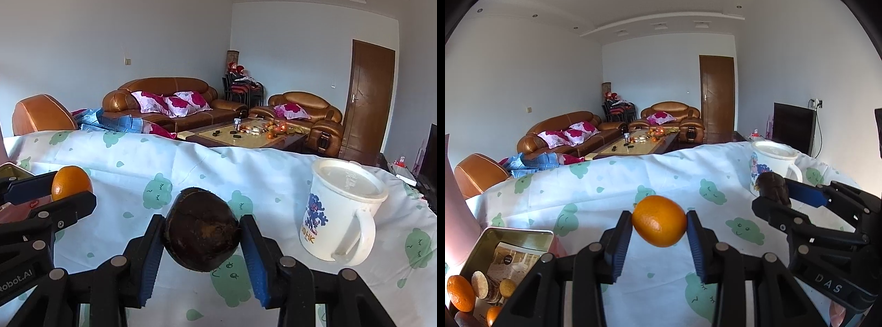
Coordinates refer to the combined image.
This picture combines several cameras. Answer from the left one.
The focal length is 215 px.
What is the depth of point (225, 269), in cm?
19.4
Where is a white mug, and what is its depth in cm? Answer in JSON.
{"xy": [340, 209], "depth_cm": 17.3}
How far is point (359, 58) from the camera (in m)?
2.740
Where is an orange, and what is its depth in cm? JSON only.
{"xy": [71, 183], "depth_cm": 13.7}
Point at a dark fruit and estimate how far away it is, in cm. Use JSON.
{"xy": [202, 234], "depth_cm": 10.2}
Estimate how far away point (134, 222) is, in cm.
25.3
